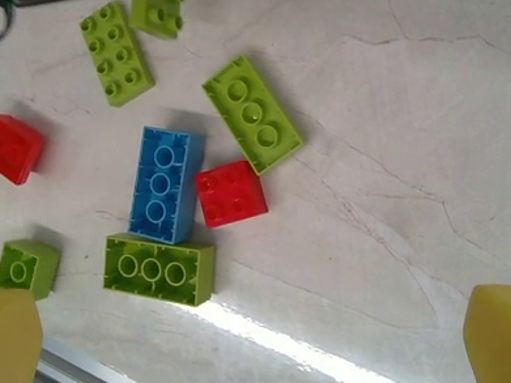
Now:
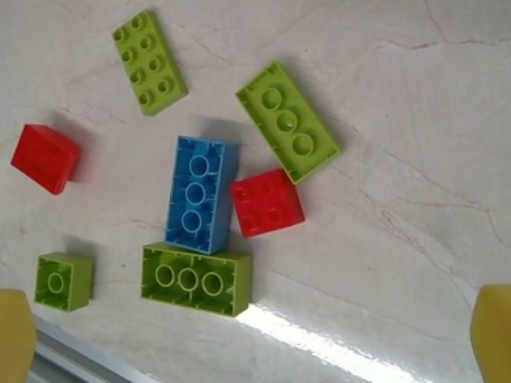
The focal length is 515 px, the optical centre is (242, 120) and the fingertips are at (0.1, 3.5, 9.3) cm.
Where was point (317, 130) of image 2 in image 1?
[282, 122]
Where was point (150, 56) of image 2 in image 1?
[118, 47]
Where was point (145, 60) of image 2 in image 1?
[112, 51]
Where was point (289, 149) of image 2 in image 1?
[254, 141]
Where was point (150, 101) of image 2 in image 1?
[117, 92]
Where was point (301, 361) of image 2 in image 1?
[262, 350]
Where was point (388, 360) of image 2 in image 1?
[347, 348]
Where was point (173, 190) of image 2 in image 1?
[137, 180]
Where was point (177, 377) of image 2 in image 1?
[138, 368]
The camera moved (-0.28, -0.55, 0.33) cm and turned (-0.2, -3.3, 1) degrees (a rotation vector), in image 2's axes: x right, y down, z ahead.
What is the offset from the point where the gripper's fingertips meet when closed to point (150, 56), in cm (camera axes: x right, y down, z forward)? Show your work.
In image 1: (118, 47)
Lens distortion: small
Without the rotation = (118, 47) rotated by (0.2, 3.3, -1) degrees = (148, 48)
Disparity in y = 48 - 56 = -8 px, too small to triangulate
Estimated depth: about 33.2 cm
Right of the camera = (x - centre x) * depth / focal length = (150 - 242) * 33.2 / 515 = -5.9 cm
Down from the camera = (y - centre y) * depth / focal length = (56 - 120) * 33.2 / 515 = -4.1 cm
Offset = (right, down, depth) - fingertips = (-5.9, -4.1, 33.2) - (0.1, 3.5, 9.3) = (-6.0, -7.6, 23.9) cm
Would closing now pinch that exact spot? no
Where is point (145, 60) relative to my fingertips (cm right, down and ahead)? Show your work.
In image 1: (112, 51)
Lens distortion: small
Without the rotation = (112, 51) rotated by (0.2, 3.3, -1) degrees = (142, 52)
Disparity in y = 52 - 60 = -8 px, too small to triangulate
Estimated depth: about 33.4 cm
Right of the camera = (x - centre x) * depth / focal length = (145 - 242) * 33.4 / 515 = -6.3 cm
Down from the camera = (y - centre y) * depth / focal length = (60 - 120) * 33.4 / 515 = -3.9 cm
Offset = (right, down, depth) - fingertips = (-6.3, -3.9, 33.4) - (0.1, 3.5, 9.3) = (-6.4, -7.4, 24.1) cm
Would closing now pinch that exact spot? no
